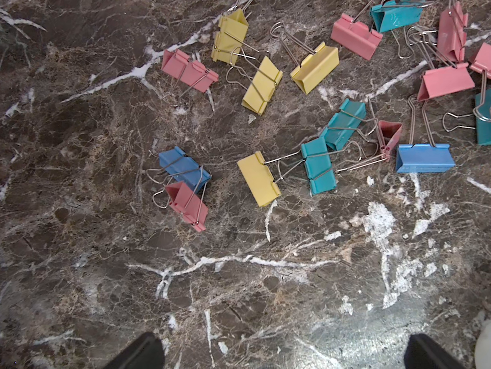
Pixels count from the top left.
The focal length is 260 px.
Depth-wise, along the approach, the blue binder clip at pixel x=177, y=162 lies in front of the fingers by 201 mm.
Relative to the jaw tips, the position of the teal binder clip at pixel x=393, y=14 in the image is higher.
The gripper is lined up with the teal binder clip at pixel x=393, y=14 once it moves 115 mm to the right and 127 mm up.
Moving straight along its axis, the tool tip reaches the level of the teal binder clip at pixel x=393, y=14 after 261 mm.
